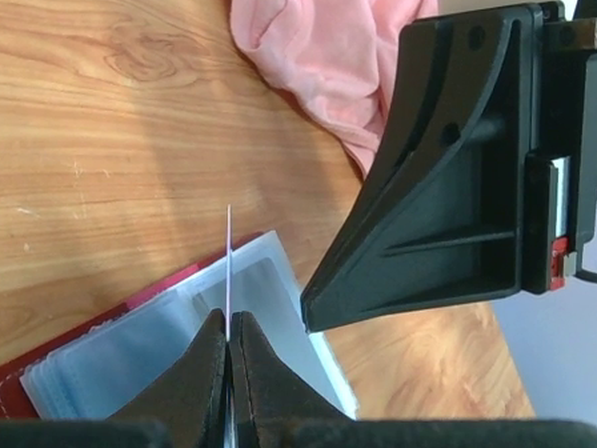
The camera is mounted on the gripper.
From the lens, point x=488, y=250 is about 22.7 cm away.
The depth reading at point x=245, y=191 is 28.5 cm.
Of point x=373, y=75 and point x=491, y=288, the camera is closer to point x=491, y=288.
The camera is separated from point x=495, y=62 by 19.6 cm.
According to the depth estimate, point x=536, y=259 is 21.7 cm from the camera.
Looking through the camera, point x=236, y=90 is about 31.6 cm away.
